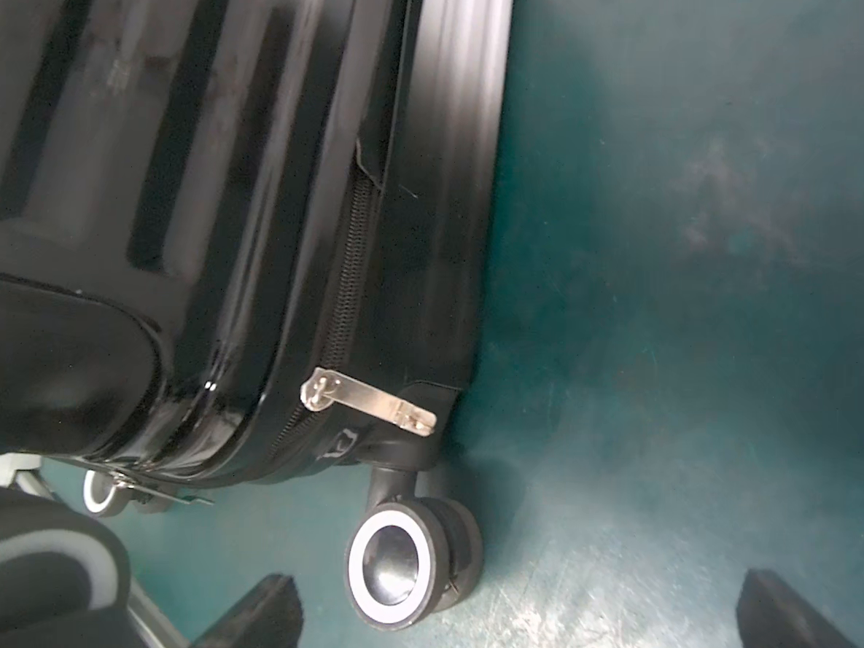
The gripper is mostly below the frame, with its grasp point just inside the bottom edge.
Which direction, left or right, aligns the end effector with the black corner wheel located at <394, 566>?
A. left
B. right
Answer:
A
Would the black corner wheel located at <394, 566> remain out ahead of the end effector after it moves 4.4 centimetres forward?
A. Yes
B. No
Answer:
A
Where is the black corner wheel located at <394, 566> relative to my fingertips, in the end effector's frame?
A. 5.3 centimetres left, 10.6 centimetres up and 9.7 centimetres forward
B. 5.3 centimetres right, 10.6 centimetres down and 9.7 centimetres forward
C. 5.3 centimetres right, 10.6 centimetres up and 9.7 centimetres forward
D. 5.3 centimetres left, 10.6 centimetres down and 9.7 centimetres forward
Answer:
D
